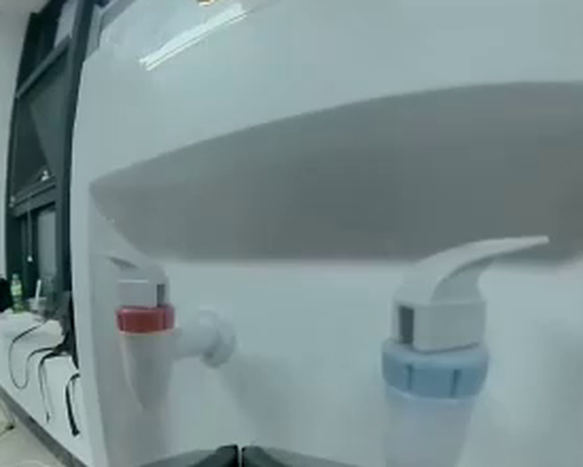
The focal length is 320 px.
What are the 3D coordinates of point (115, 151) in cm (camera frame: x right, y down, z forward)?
(-9.5, -4.8, 16.0)

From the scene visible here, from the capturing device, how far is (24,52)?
6.253 feet

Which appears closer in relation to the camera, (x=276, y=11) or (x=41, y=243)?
(x=276, y=11)

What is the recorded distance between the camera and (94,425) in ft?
0.57

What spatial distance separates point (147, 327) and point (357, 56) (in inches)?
4.97

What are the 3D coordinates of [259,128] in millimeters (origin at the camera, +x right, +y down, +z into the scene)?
(-11, -40, 121)

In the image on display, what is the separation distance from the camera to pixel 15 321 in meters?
1.30

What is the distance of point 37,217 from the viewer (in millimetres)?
1802

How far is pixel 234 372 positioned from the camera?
155 millimetres

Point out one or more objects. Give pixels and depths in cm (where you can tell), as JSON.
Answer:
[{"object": "white water dispenser", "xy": [405, 18]}, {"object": "blue tap", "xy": [435, 344], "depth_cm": 6.9}]

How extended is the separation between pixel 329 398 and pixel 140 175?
0.476 ft

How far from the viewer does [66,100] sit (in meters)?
1.35

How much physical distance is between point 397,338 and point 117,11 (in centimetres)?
200.8

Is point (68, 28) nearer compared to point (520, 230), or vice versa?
point (520, 230)

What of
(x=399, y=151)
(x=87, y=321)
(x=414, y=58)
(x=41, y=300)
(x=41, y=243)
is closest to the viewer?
(x=414, y=58)

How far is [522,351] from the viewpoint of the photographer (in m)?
0.10

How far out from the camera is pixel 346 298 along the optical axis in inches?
5.19

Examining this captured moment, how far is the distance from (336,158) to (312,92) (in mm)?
27
